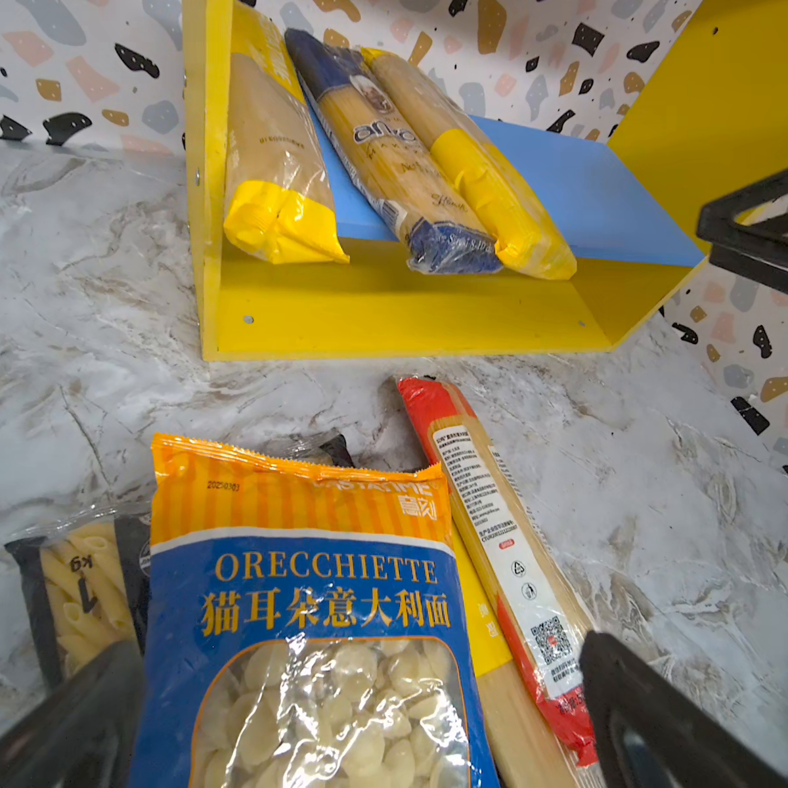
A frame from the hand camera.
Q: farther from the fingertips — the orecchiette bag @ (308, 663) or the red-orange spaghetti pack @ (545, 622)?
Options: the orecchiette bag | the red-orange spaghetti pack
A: the red-orange spaghetti pack
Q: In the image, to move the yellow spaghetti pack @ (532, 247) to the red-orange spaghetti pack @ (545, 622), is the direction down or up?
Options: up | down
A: down
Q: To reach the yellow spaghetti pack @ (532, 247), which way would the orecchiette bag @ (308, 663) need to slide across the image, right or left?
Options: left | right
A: right
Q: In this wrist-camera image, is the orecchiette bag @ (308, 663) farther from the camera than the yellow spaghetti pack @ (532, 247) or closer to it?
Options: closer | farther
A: closer
